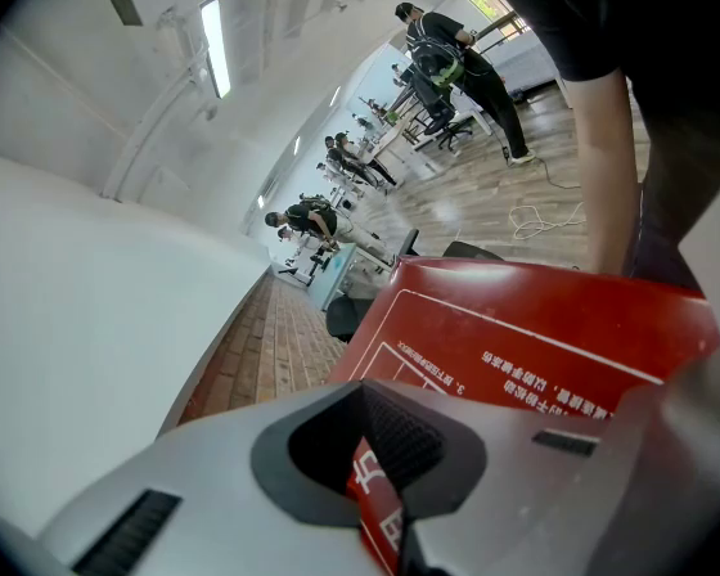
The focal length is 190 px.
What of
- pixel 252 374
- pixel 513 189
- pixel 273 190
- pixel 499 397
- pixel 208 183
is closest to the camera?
pixel 499 397

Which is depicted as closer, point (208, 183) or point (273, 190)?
point (208, 183)

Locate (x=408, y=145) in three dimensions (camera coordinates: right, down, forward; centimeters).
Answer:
(95.2, -278.6, 320.1)

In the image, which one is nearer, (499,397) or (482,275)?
(499,397)

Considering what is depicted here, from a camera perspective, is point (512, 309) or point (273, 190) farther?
point (273, 190)

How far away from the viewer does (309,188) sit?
11.678 feet

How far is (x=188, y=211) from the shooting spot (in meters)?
2.243

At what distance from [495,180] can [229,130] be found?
368.5cm

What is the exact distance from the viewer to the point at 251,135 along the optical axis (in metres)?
2.316

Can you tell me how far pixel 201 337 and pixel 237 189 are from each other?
323.6 centimetres

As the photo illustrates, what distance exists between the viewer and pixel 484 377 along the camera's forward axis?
0.259ft

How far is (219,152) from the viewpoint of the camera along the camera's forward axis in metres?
2.157

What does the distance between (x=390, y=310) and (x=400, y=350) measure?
0.126 feet

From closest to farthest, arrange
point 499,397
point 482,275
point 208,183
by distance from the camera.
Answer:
1. point 499,397
2. point 482,275
3. point 208,183

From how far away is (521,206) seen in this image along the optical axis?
1.295 meters

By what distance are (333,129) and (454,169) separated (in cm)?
271.8

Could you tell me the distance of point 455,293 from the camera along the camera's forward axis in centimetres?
11.5

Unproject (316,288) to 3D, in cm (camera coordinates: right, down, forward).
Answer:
(-54.8, 0.9, 240.8)

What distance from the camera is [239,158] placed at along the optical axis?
2.378m

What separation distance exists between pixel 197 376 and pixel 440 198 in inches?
104.56

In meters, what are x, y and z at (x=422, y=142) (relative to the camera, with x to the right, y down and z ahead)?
(1.161, -2.701, 2.960)

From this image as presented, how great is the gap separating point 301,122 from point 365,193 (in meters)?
1.996

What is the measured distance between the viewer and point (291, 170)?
3226 mm
